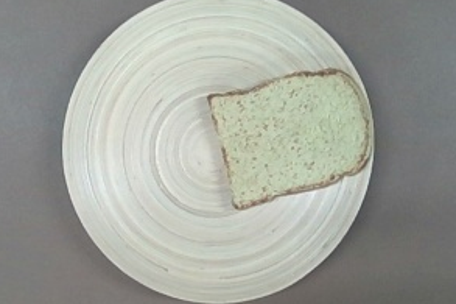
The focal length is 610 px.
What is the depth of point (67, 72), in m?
0.62
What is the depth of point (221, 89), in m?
0.60
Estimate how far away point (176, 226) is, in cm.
62.7
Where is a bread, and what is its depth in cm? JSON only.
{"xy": [294, 133], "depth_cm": 57.5}
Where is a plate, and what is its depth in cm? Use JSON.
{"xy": [145, 176], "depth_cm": 62.1}
